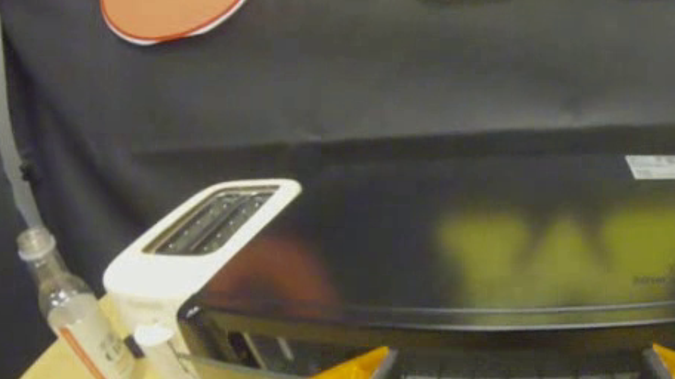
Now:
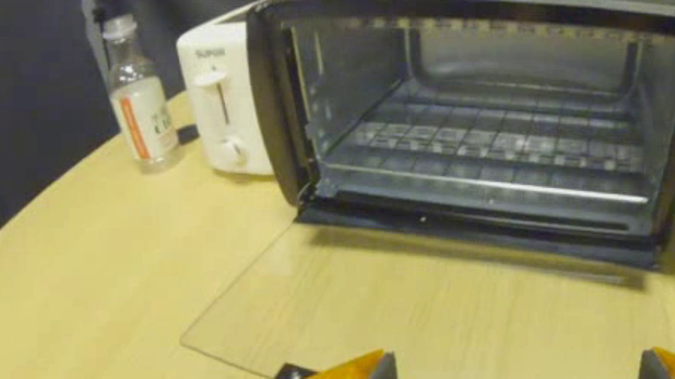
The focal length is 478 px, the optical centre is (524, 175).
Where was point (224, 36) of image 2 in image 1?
[157, 288]
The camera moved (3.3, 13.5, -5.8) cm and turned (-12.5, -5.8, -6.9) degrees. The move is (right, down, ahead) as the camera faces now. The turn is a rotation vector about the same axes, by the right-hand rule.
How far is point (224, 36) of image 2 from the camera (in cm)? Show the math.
In image 1: (157, 288)
Lens distortion: too large to triangulate
Depth by eye ≈ 33.8 cm
